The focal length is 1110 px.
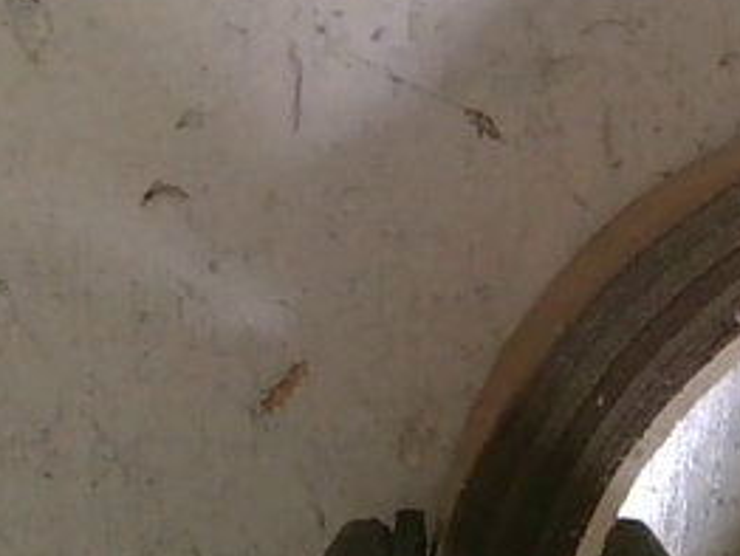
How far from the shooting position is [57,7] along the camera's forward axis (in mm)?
81

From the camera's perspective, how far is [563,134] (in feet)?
0.305

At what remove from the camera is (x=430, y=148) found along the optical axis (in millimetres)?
91

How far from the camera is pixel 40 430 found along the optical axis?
0.091m

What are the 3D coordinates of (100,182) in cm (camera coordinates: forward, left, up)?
(8.6, 2.0, 0.7)

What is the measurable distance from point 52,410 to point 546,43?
0.049 meters

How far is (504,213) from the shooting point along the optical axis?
0.094m

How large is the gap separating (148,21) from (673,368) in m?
0.047

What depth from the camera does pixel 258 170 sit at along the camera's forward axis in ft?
0.290

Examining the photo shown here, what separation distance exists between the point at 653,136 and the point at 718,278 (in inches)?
0.77

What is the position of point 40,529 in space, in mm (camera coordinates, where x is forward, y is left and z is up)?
(94, 26, -20)

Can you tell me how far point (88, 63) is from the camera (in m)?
0.083

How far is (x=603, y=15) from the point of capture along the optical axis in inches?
3.56

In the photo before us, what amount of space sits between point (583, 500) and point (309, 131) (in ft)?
0.117

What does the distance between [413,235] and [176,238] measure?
0.063ft

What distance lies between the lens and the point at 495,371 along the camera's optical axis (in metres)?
0.097

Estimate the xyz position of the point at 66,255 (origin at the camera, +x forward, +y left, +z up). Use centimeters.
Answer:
(8.7, 2.3, 0.2)
